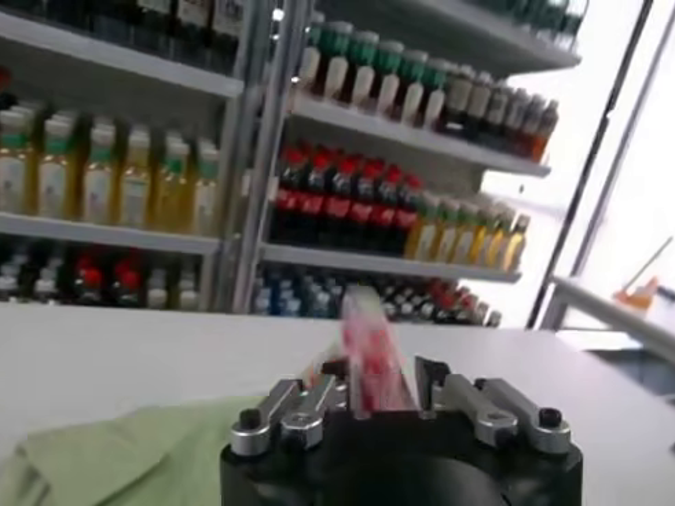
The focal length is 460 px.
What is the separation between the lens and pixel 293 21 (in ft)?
2.846

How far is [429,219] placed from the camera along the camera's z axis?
1278 mm

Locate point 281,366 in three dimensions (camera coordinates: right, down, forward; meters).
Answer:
(-0.061, 0.123, 0.493)

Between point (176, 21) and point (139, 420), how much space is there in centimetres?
86.2

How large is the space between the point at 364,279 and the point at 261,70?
2.544 feet

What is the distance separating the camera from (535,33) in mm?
1341

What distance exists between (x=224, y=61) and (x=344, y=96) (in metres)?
0.297

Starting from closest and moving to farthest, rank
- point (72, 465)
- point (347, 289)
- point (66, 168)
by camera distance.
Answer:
point (72, 465) → point (66, 168) → point (347, 289)

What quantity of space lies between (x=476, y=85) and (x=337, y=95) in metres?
0.411

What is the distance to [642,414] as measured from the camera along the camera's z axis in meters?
0.593

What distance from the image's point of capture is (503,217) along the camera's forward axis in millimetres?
1399

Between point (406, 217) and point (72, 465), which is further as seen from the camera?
point (406, 217)

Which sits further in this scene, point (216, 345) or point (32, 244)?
point (32, 244)

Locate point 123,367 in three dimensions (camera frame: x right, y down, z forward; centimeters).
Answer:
(-19.8, 10.6, 42.5)

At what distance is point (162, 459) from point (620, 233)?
111.81 inches

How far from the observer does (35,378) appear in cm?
38.5

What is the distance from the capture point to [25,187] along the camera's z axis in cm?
90.6

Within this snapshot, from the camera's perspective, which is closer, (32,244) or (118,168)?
(118,168)

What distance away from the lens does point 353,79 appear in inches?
44.29

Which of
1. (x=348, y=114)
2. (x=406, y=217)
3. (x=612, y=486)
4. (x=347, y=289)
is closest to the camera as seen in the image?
(x=612, y=486)

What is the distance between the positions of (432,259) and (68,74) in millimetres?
1064

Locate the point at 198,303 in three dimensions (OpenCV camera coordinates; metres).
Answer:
(-0.336, 0.122, 1.116)

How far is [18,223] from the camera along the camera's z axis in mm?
896
